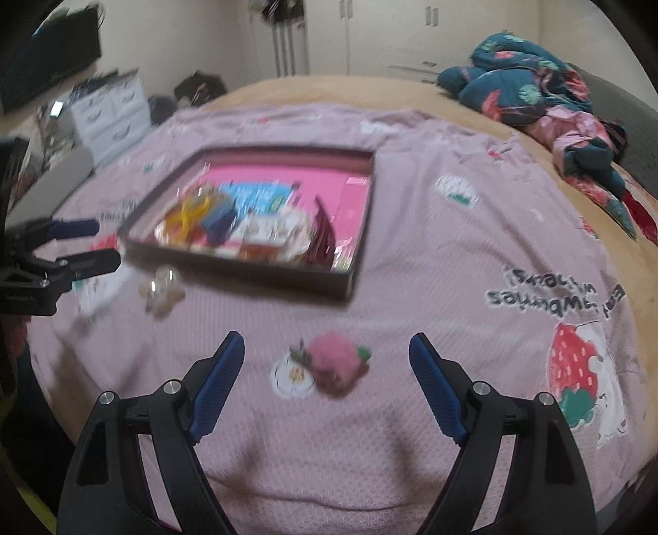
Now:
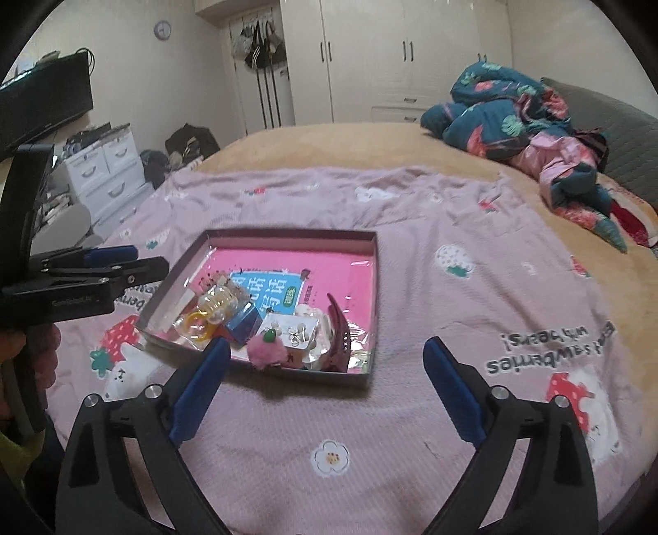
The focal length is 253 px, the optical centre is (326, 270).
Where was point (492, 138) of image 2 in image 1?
[508, 104]
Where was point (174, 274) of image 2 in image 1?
[164, 185]
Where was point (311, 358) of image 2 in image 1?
[287, 255]
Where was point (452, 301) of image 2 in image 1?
[451, 223]
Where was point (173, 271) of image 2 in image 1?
[163, 183]
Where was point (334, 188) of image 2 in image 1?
[338, 120]
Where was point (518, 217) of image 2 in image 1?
[528, 170]
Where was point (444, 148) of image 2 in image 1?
[458, 107]
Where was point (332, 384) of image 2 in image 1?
[310, 290]
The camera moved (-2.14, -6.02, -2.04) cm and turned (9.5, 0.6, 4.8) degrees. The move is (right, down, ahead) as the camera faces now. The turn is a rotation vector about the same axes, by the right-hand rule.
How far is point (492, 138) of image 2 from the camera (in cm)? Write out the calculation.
Same point in image 1: (508, 104)
Lens distortion: too large to triangulate
Depth by eye ≈ 75.4 cm
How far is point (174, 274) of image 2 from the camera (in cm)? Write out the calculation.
Same point in image 1: (164, 185)
Lens distortion: too large to triangulate
Depth by eye ≈ 34.6 cm
